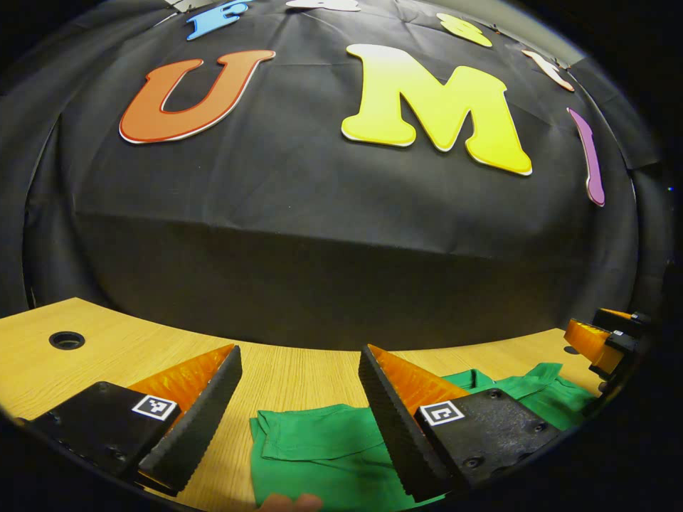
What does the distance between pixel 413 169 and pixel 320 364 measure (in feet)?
1.15

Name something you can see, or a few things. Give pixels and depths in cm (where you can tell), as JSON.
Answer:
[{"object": "green shirt", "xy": [316, 448]}, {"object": "wooden table", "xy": [89, 348]}, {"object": "black cloth wall", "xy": [309, 270], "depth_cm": 29.6}]

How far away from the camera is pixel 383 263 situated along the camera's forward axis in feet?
1.00

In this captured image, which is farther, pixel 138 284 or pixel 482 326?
pixel 482 326

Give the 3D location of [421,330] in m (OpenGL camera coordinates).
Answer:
(0.134, -0.135, -0.339)

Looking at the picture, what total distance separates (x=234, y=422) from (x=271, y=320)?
17.6 centimetres

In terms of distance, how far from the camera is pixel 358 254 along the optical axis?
299mm

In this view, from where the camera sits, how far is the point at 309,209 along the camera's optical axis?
0.29m

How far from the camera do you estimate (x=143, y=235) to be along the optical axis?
251 mm

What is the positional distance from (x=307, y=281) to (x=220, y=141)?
0.890ft

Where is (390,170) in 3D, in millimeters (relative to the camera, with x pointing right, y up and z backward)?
(74, 139, -304)

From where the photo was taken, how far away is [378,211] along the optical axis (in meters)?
0.30

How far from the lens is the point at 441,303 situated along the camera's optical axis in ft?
1.10

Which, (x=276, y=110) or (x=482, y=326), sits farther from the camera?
(x=482, y=326)

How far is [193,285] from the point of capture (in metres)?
0.28

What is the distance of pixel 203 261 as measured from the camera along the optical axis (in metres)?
0.28

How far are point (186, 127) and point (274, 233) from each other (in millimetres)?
260

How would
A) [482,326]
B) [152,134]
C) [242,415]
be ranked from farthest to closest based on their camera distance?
[482,326], [152,134], [242,415]
